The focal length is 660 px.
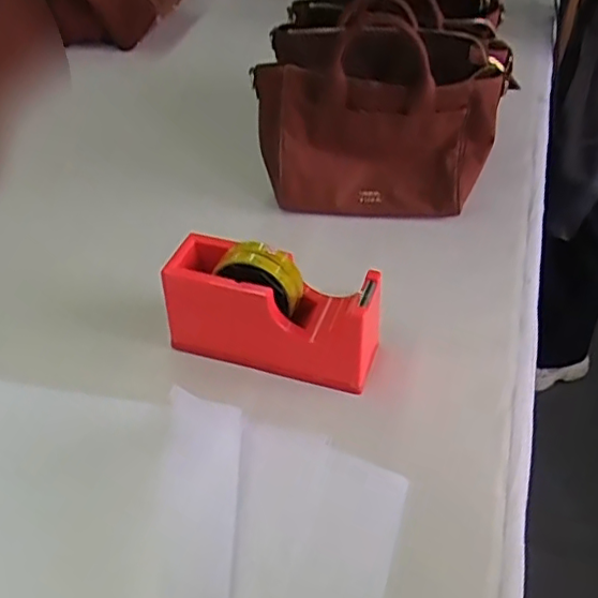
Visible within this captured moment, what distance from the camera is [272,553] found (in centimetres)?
53.2

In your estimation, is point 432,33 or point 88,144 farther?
point 88,144

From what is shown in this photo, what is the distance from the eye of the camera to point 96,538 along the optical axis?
2.028ft

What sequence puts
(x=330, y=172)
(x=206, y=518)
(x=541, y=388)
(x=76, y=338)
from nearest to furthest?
1. (x=206, y=518)
2. (x=76, y=338)
3. (x=330, y=172)
4. (x=541, y=388)

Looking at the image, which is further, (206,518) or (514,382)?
(514,382)

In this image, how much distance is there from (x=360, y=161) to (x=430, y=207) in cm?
10.6

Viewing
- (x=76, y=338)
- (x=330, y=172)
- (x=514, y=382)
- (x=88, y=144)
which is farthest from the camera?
(x=88, y=144)

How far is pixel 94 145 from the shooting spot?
107.7cm

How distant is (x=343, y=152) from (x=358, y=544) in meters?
0.493

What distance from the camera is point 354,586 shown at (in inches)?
20.52

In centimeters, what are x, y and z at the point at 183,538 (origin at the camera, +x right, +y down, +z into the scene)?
(-9.0, 18.6, 51.4)

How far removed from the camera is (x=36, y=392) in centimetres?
64.8

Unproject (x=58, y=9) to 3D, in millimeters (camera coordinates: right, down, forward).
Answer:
(-472, -569, 1336)

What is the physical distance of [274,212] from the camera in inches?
35.21

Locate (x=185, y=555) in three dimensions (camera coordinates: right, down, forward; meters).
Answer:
(-0.086, 0.197, 0.506)

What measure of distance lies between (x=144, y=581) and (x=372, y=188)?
1.819 ft

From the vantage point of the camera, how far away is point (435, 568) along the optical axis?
0.539 metres

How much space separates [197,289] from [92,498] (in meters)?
0.221

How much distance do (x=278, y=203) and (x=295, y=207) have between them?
24 mm

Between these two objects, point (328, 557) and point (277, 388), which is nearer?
point (328, 557)

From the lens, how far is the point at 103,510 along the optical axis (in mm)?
625

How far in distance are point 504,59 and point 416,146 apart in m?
0.213

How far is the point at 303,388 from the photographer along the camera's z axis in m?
0.656
